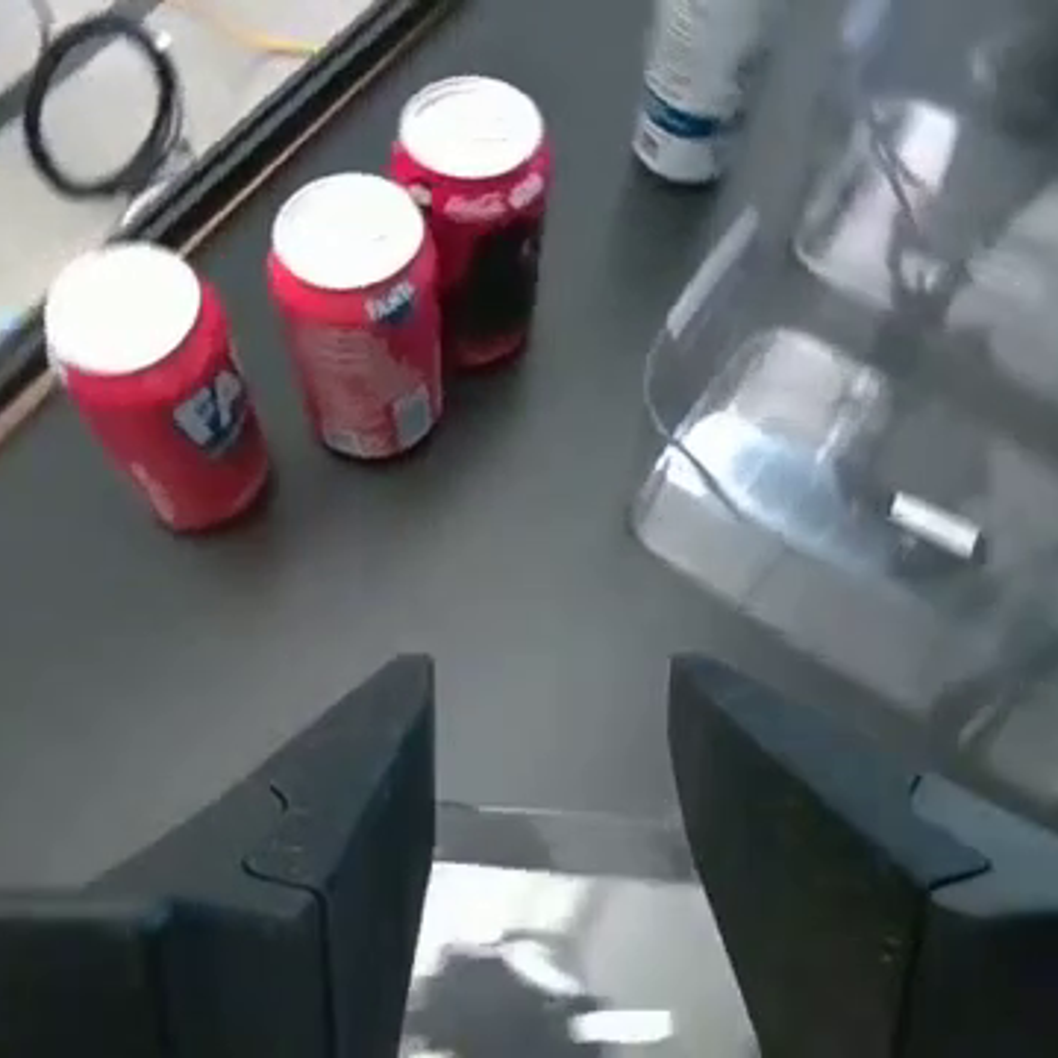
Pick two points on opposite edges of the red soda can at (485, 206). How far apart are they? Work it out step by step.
Actual size ≈ 12.4 cm
Edge pixels: (448, 82), (525, 341)
Size in the image = √((525 − 448)² + (341 − 82)²) = 270 px
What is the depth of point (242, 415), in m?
0.393
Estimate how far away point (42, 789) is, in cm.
38.9
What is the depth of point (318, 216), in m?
0.355
